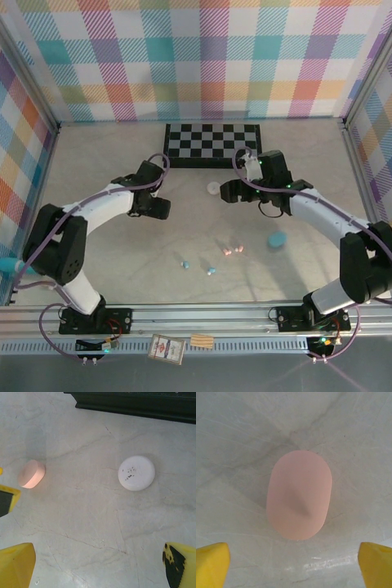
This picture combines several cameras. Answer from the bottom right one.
the pink case located at (299, 494) width across (centimeters)	4.0
the pink case located at (299, 494) actual length (centimeters)	5.8
